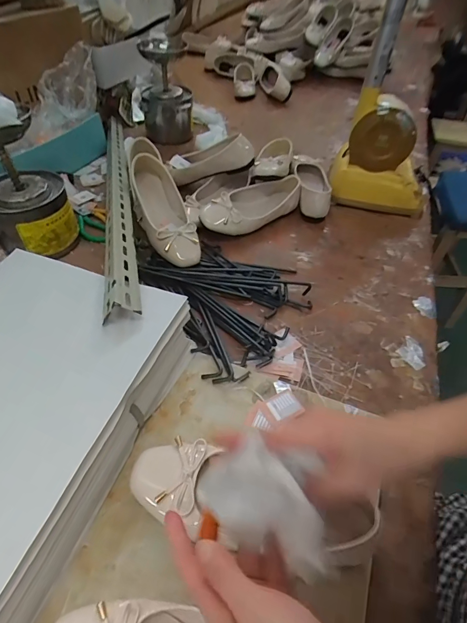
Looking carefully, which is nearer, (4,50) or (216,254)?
(216,254)

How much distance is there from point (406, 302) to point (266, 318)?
0.253 m

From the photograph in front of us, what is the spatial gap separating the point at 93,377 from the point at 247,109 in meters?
1.017

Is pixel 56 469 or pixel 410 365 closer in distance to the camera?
pixel 56 469

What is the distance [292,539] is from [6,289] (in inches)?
17.63

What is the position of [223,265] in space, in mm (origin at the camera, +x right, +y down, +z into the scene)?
(-18, -82, 650)

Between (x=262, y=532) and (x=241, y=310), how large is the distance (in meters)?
0.369

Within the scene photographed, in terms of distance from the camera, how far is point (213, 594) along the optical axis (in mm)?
232

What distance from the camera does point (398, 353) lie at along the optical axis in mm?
538

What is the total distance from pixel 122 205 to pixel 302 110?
0.807 m

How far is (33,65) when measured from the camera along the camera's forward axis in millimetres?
950

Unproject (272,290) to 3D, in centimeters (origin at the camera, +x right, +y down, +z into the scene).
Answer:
(6.4, -3.5, 60.0)

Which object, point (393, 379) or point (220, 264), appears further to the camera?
point (220, 264)

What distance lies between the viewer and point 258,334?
532 mm

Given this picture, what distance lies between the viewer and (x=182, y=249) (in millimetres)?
639

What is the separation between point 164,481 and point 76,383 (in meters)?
0.198

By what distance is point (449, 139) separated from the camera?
1363mm

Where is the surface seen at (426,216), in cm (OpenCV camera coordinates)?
(42.1, -20.6, 79.2)

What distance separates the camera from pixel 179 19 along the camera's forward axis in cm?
184.1

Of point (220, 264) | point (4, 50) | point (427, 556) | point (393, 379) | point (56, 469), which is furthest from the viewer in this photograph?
point (4, 50)

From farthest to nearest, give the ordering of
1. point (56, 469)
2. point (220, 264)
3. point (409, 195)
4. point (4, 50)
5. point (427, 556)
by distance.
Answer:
point (4, 50) > point (409, 195) > point (220, 264) > point (56, 469) > point (427, 556)

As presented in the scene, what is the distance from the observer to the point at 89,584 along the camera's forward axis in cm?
33.6

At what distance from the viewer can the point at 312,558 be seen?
246mm
